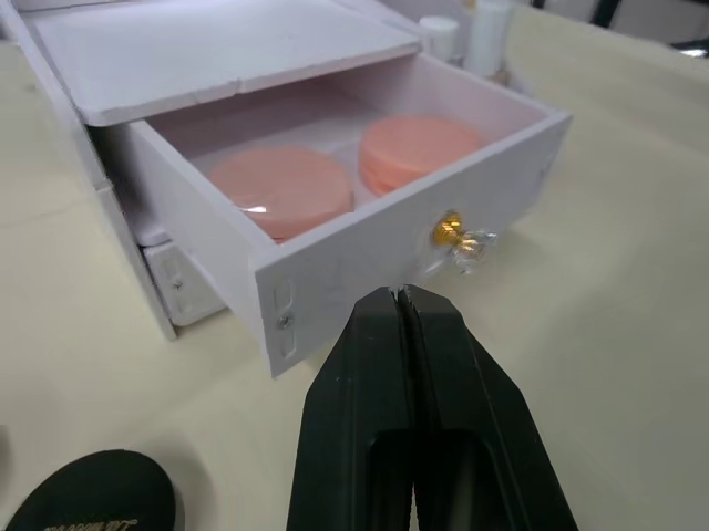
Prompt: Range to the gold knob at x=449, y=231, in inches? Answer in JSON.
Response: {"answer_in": 5.8}

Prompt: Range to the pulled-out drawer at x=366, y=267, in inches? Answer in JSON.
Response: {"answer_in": 5.0}

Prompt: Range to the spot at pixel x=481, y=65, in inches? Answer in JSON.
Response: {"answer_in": 11.4}

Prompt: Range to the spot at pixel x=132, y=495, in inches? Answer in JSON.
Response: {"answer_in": 5.5}

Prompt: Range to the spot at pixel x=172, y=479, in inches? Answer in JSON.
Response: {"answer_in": 6.4}

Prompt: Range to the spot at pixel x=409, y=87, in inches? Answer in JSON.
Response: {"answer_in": 8.8}

